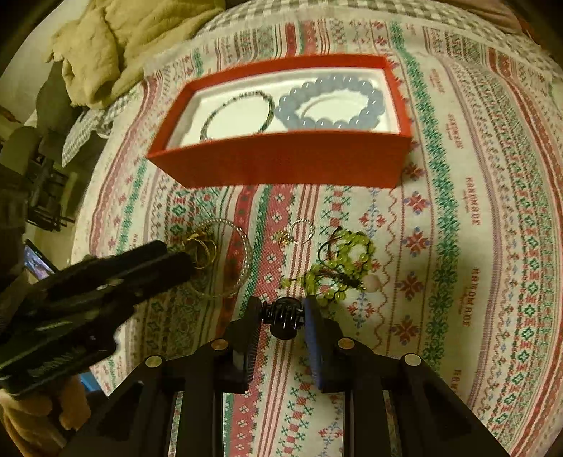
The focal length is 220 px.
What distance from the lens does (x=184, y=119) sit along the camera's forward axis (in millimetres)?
168

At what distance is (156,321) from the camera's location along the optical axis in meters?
0.157

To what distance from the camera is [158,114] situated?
0.266 m

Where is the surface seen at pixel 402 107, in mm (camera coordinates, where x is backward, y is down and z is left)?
(-99, -71, -69)

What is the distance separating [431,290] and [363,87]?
0.147 metres

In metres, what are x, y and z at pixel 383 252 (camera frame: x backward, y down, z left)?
(-0.131, 0.015, -0.066)

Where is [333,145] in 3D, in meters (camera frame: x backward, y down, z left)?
(-0.112, -0.045, -0.028)

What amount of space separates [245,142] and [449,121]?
180 mm

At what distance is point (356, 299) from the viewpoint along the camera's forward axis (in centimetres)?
12.9

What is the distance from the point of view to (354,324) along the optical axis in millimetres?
123

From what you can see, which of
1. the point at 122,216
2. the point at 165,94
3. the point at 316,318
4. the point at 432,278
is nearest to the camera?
the point at 316,318

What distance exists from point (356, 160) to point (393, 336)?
0.110 m

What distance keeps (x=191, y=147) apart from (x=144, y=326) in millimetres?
159

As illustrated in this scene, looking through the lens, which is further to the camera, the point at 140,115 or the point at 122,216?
the point at 140,115

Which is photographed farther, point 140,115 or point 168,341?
point 140,115

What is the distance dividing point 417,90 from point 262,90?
0.493 feet

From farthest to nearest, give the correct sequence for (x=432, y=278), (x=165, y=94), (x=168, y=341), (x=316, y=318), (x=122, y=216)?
(x=165, y=94), (x=122, y=216), (x=168, y=341), (x=432, y=278), (x=316, y=318)

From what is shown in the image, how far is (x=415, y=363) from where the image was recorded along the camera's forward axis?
5.7cm

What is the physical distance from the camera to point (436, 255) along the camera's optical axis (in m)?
0.117

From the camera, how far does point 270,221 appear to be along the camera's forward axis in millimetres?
158

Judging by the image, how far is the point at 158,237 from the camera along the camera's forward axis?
191 millimetres

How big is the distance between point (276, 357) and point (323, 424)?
59 millimetres

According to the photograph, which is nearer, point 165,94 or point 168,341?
point 168,341
